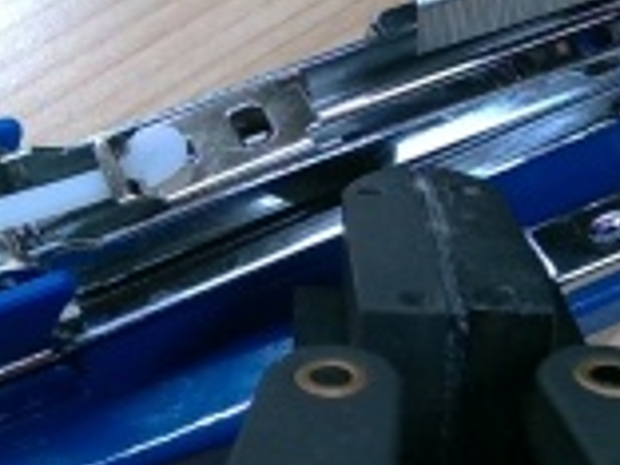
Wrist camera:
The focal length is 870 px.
The vector from the stapler located at <323, 153> to the spot at pixel <455, 73> has a length of 22 millimetres.
The spot at pixel <168, 284> and the spot at pixel <228, 172> sit about 16 millimetres from each other.
Looking through the camera, the stapler located at <323, 153> is about 104 millimetres away.
